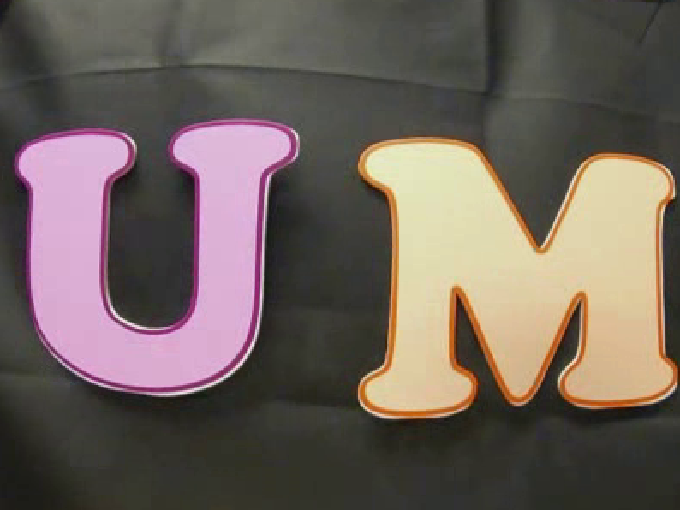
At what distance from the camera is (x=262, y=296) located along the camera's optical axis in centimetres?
50.5

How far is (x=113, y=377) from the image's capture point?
19.88 inches

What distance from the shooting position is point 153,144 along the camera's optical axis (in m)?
0.536

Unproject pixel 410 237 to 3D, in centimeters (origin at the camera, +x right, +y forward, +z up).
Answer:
(6.5, 50.4, 2.0)

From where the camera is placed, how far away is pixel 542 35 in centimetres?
56.4

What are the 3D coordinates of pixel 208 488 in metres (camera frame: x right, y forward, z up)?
(-0.136, 0.497, -0.266)

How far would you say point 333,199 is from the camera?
1.704 ft

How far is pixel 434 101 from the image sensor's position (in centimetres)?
54.3

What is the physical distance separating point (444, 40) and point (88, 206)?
429 millimetres

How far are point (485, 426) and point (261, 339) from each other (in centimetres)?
23.3

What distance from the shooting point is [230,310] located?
19.64 inches

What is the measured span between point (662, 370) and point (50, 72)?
2.553 feet

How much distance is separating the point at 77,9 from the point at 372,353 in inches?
23.91

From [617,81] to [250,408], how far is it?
0.568 meters

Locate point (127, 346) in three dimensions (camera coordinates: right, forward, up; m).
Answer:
(-0.211, 0.505, -0.098)

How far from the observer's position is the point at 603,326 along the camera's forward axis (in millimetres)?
477

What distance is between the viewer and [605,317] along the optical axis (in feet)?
1.569

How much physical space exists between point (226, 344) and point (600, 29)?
59.0cm

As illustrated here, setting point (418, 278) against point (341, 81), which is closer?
point (418, 278)

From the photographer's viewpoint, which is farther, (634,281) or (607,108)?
(607,108)
